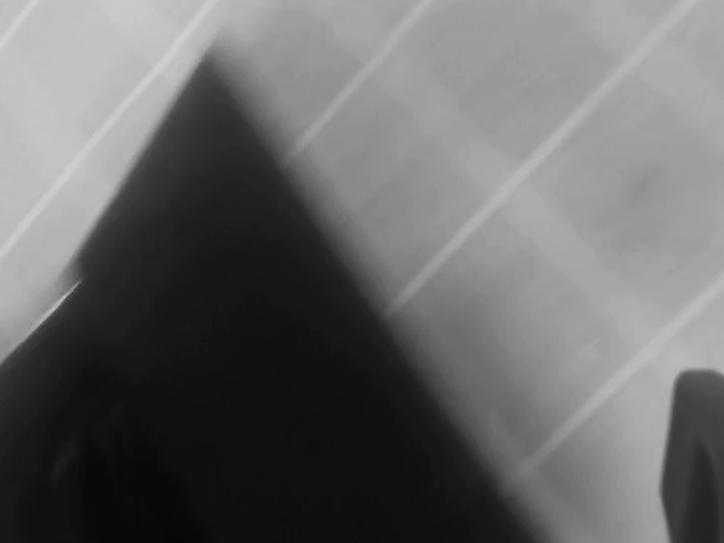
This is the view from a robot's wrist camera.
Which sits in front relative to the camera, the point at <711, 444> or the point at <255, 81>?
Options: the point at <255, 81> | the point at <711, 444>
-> the point at <711, 444>
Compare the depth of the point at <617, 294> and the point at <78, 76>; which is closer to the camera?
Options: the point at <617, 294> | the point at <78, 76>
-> the point at <617, 294>
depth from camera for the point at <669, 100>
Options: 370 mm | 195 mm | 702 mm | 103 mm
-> 195 mm
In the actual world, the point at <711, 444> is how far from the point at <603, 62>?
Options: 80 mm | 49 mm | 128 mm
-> 128 mm
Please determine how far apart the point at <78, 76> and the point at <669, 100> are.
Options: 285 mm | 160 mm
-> 160 mm
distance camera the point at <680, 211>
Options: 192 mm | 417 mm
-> 192 mm
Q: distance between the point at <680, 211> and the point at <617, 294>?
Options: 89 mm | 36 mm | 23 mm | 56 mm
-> 23 mm
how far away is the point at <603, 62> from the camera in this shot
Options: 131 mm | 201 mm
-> 201 mm
